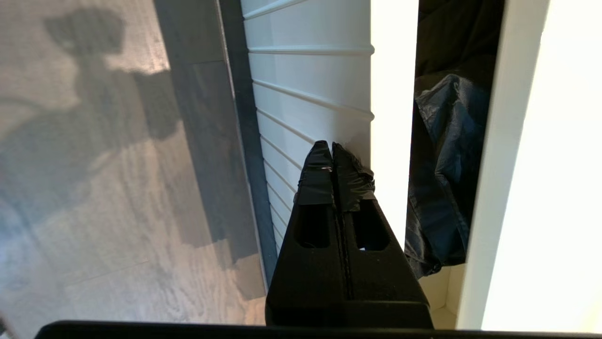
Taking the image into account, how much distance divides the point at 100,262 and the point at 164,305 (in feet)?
0.48

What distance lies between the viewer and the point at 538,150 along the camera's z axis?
0.15 metres

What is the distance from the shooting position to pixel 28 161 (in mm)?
405

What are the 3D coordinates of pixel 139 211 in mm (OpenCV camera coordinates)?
(-265, 63, 488)

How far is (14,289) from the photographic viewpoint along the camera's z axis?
1.460 feet

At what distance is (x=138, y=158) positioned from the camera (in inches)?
18.19

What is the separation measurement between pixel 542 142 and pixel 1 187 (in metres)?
0.58

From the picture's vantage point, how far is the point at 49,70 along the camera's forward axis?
1.260ft

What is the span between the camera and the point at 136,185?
473mm

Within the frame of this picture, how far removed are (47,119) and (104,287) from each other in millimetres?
285

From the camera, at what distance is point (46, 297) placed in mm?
468

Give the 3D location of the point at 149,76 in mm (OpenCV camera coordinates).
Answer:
(-220, -139, 432)

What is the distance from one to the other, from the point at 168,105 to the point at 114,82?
0.243ft

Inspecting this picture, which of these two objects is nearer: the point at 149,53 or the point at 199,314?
the point at 149,53

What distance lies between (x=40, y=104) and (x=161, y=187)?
18.9cm

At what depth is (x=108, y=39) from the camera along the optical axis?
39.9cm

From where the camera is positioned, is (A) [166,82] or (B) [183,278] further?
(B) [183,278]

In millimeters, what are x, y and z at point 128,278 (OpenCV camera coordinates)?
(-301, 183, 517)

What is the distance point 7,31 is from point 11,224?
255 millimetres

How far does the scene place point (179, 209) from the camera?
0.51 meters
